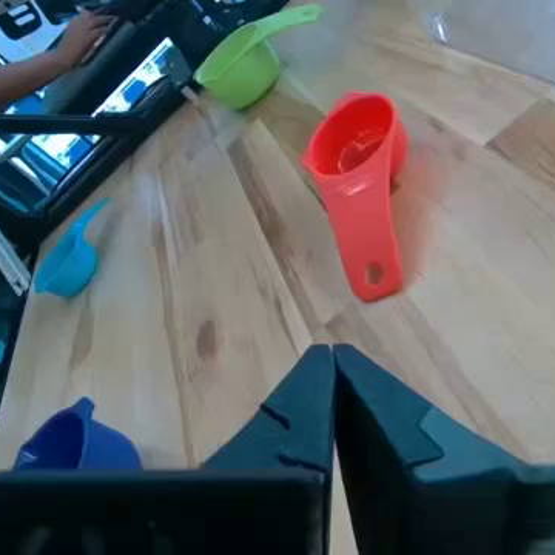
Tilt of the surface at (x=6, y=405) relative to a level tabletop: 0 degrees
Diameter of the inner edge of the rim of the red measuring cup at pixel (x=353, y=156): 56 millimetres
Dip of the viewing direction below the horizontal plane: 35 degrees
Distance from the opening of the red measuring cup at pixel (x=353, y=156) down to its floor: 24 millimetres
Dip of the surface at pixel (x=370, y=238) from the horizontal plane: 20 degrees
